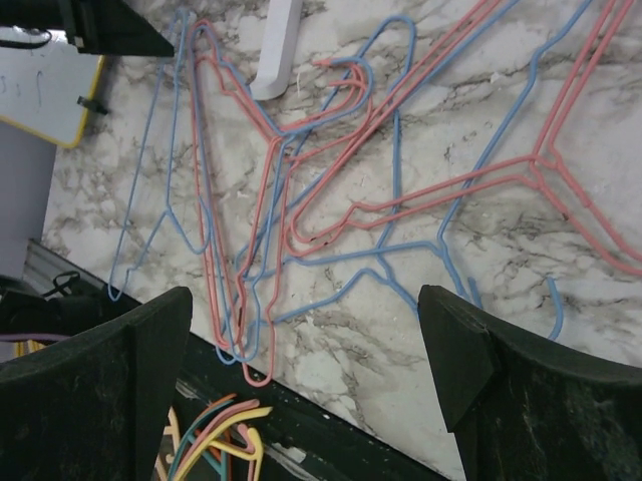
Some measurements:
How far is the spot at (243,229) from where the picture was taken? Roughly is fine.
44 cm

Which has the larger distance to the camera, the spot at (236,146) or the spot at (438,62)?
the spot at (236,146)

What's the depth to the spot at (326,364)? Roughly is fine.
37 cm

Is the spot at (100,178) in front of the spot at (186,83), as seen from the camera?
no

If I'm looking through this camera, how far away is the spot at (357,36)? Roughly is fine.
37 cm

